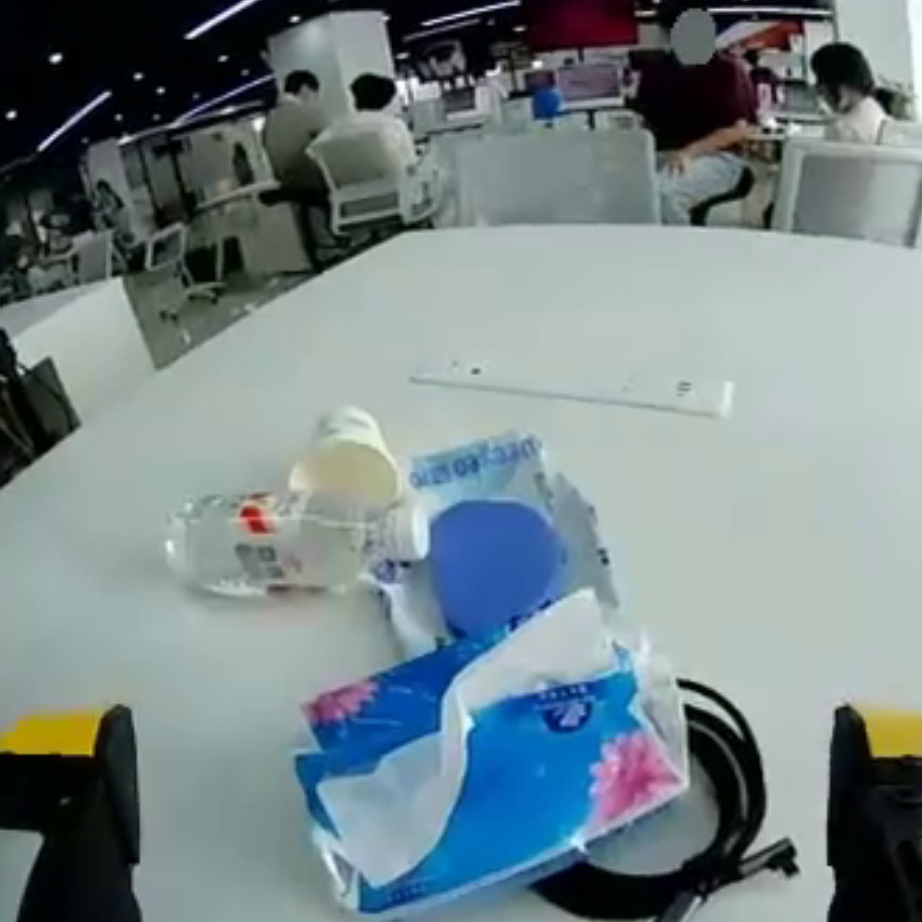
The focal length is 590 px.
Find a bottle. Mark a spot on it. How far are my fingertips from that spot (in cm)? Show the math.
Where the fingertips would meet: pixel (525, 692), depth ≈ 12.8 cm
Bottle: pixel (247, 540), depth ≈ 36.3 cm
Ahead = object depth − fingertip depth = 36.3 − 12.8 = 23.5 cm
Right of the fingertips ≈ -16.1 cm
Down from the fingertips ≈ 0.3 cm
Total distance = √(ahead² + right² + down²) = √(23.5² + (-16.1)² + 0.3²) = 28.5 cm
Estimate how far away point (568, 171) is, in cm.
122.3
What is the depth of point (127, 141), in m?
4.572
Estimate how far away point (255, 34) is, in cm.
434.7
